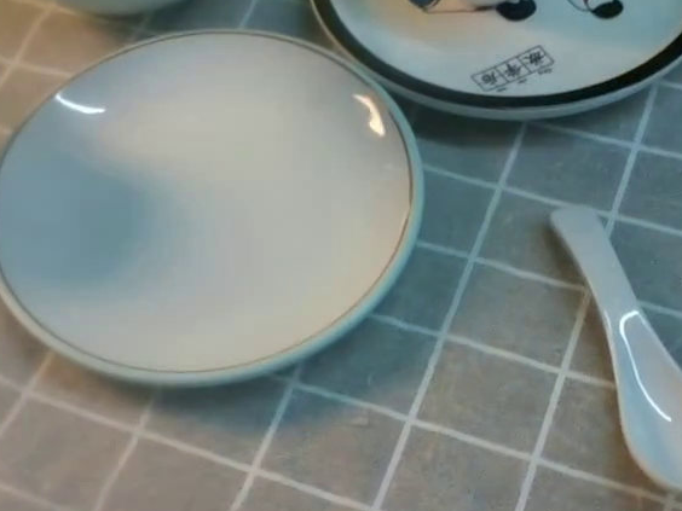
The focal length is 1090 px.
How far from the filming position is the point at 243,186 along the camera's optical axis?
0.470 metres

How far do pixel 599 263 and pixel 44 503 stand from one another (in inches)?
9.03

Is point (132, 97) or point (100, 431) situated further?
point (132, 97)

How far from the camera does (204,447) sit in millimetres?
409

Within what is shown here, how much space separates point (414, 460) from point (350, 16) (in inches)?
8.59

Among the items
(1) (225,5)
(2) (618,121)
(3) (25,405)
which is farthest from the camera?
(1) (225,5)

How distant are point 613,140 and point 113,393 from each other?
0.238 metres

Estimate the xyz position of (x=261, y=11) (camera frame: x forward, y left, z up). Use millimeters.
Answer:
(537, 38, 117)

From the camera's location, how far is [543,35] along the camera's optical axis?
50.9cm

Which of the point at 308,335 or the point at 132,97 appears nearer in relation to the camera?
the point at 308,335

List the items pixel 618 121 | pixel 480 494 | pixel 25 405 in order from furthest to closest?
pixel 618 121, pixel 25 405, pixel 480 494

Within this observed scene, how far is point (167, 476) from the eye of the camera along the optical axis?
1.323ft

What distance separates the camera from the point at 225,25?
0.533 meters

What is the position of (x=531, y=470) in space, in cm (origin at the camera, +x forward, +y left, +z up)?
(39.5, -7.0, -7.9)

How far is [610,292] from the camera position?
419mm

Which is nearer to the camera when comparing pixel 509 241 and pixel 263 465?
pixel 263 465

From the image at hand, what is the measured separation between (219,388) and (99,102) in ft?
0.490

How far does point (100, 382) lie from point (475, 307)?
151 mm

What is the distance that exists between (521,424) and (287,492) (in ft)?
0.299

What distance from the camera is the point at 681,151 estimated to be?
47.4cm

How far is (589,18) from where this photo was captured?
1.685 feet

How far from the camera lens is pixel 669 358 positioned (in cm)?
40.9

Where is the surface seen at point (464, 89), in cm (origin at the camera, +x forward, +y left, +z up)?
(49.3, -5.5, 7.3)
